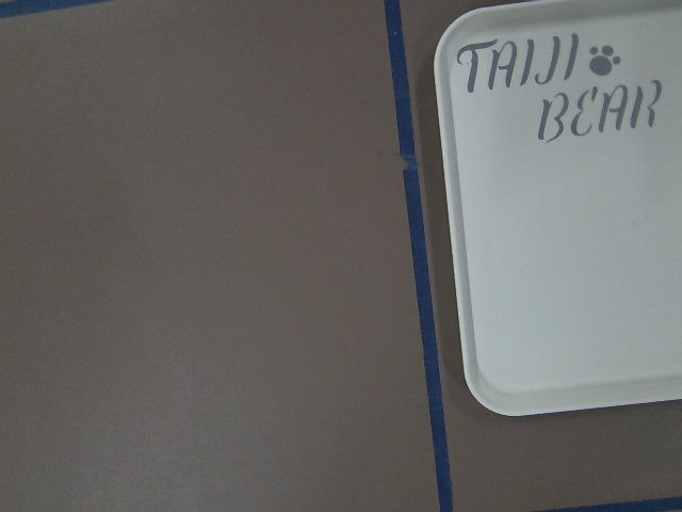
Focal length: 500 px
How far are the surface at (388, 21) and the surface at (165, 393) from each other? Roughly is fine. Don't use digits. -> two hundred ninety-nine millimetres
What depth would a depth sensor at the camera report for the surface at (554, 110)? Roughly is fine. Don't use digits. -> three hundred twenty-four millimetres
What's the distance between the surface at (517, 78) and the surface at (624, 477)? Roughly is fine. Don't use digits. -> two hundred eighty-seven millimetres
